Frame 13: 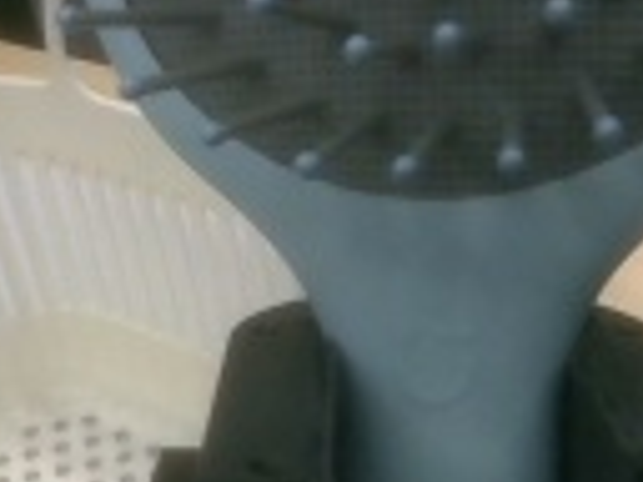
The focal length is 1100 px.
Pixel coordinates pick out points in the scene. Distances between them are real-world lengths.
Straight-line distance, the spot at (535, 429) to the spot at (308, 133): 3.1 cm.
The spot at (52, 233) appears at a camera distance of 29.0 cm.
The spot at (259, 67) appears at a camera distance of 8.8 cm.
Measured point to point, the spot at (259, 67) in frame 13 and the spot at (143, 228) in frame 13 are 19.8 cm apart.
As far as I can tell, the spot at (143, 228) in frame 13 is 28.2 cm from the camera.
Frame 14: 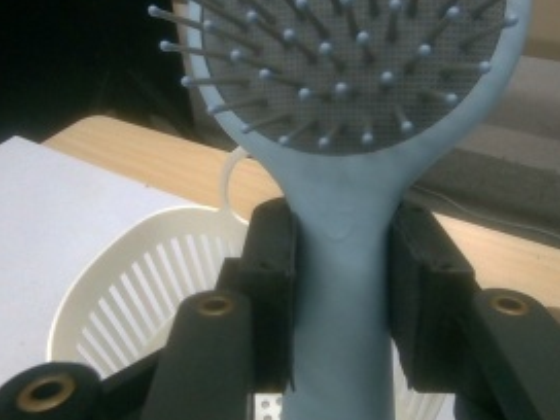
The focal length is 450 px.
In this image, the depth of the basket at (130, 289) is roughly 23.5 cm.
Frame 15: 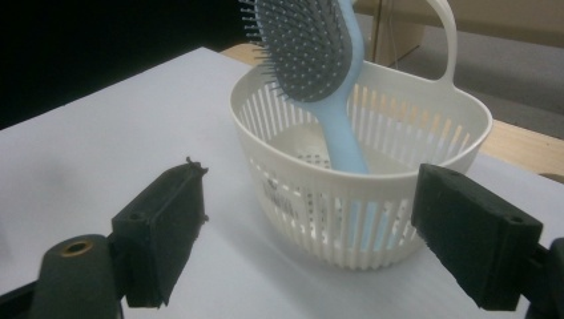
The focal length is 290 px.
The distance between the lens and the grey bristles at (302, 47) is 18.9 cm.
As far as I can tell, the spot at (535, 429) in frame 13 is 8.9 cm from the camera.
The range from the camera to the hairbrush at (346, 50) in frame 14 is 8.3 cm.
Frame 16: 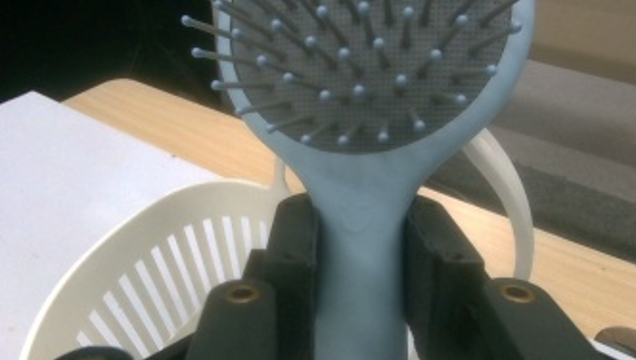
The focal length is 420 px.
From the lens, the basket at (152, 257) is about 16.5 cm away.
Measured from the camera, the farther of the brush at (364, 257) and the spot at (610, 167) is the spot at (610, 167).
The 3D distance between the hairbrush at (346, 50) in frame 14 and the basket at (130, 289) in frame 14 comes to 19.0 cm.
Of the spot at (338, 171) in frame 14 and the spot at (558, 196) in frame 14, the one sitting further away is the spot at (558, 196) in frame 14.
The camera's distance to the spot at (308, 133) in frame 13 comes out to 8.9 cm.
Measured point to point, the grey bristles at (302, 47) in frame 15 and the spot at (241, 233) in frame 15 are 15.0 cm apart.
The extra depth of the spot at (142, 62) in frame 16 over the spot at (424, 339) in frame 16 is 120.9 cm.
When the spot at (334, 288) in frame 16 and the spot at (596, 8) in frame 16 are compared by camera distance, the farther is the spot at (596, 8) in frame 16.
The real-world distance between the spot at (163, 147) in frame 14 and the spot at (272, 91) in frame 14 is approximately 43.4 cm.
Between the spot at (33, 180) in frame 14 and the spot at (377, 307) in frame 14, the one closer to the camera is the spot at (377, 307) in frame 14.
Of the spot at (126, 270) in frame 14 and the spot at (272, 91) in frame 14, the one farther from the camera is the spot at (126, 270) in frame 14.
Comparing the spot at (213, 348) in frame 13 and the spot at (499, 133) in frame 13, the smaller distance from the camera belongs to the spot at (499, 133) in frame 13.
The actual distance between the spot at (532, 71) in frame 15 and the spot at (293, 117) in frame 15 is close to 203.5 cm.
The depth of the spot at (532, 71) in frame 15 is 164.6 cm.
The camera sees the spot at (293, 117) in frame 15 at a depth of 27.4 cm.
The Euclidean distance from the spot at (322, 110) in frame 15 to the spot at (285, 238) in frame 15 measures 10.4 cm.
